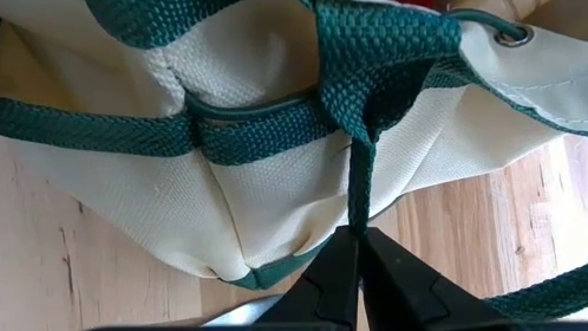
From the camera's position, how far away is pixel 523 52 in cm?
9.5

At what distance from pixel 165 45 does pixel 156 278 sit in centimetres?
14.2

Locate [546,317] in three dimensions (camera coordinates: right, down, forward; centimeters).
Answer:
(7.3, 4.4, 10.3)

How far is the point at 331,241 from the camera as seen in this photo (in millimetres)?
92

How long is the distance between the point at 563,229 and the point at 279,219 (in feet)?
0.654

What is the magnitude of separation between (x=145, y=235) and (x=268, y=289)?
0.293 ft

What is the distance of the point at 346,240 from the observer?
0.093m

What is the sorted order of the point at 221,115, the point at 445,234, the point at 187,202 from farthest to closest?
the point at 445,234 > the point at 187,202 > the point at 221,115

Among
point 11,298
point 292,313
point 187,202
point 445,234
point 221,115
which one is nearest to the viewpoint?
point 292,313

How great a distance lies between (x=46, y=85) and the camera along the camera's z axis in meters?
0.092

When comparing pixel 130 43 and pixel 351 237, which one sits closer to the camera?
pixel 130 43

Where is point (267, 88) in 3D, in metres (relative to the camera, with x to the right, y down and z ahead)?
(-0.005, -0.017, 0.084)

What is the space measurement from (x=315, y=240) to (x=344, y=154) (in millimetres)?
43

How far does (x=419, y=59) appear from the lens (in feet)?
0.235

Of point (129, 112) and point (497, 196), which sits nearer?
point (129, 112)

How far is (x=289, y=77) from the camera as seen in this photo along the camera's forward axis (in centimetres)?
8.3

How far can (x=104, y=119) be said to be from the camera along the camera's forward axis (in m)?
0.087

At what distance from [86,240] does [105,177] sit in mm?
102

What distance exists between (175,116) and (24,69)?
38 millimetres

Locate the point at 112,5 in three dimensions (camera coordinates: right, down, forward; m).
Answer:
(-0.031, -0.028, 0.069)

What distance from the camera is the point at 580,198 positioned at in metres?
0.221

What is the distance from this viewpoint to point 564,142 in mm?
225

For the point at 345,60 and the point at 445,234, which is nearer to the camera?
the point at 345,60
